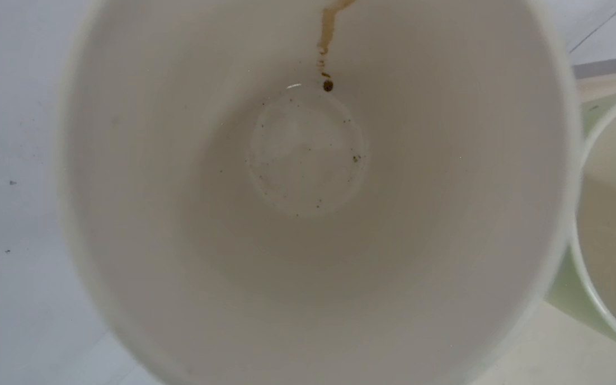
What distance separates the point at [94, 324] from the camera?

Its depth is about 22.2 centimetres.

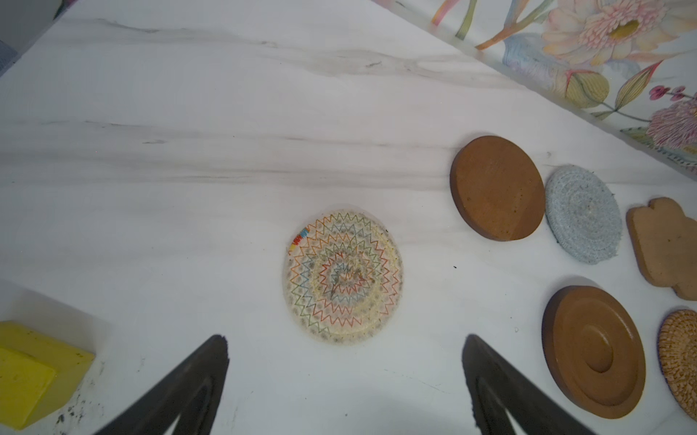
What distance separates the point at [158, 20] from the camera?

Its depth is about 23.3 centimetres.

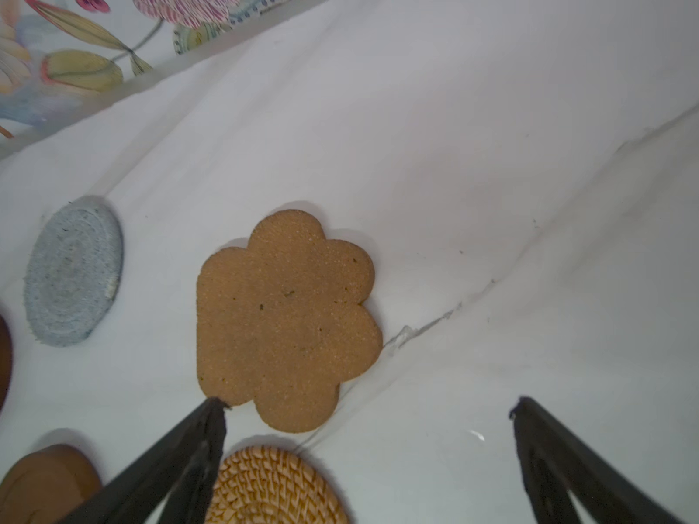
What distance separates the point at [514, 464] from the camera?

Its depth is about 13.1 centimetres.

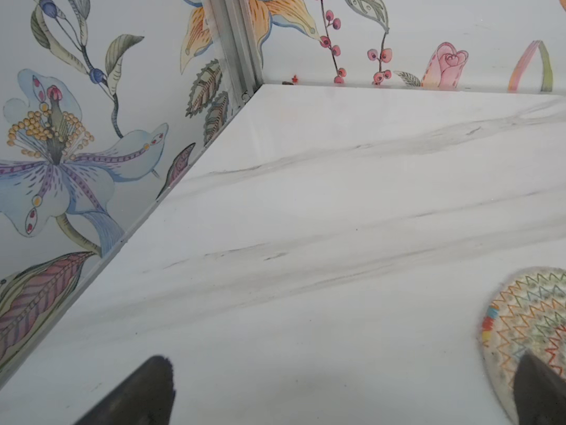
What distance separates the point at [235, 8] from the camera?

Its depth is about 45.1 centimetres.

